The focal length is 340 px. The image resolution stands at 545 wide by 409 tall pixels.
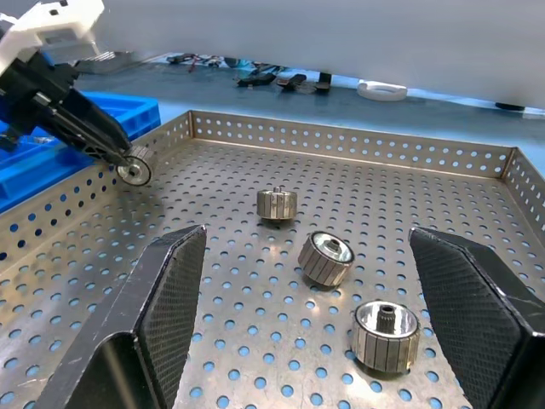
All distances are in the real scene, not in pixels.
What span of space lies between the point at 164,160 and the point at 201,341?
26.4 centimetres

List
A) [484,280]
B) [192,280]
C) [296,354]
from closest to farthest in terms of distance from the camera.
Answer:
[484,280], [192,280], [296,354]

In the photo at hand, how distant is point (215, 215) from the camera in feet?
1.024

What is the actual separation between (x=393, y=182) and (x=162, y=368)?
350 mm

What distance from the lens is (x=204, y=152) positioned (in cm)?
43.3

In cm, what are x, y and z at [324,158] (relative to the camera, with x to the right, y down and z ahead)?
(7.6, -6.0, 42.6)

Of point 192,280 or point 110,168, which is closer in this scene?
point 192,280

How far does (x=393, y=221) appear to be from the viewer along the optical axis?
0.304 metres

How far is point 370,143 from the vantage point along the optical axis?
0.407 meters

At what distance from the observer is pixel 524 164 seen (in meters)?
0.338

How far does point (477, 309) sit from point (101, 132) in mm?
314

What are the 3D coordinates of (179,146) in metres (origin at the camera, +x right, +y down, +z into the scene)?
(-0.113, -0.077, 0.445)

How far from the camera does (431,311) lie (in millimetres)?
91

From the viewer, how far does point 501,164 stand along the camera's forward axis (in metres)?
0.372

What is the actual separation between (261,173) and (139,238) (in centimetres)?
15.9

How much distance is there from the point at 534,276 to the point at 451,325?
23.0 centimetres

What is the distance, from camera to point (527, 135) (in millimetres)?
498

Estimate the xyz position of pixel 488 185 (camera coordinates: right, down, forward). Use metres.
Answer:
(0.251, -0.022, 0.368)

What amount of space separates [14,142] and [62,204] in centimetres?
5.9

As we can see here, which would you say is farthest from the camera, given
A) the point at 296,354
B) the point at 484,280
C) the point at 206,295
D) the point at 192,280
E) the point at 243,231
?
the point at 243,231

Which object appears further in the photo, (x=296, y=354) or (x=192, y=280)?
(x=296, y=354)

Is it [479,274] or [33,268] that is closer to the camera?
[479,274]

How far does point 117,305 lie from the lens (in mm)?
63
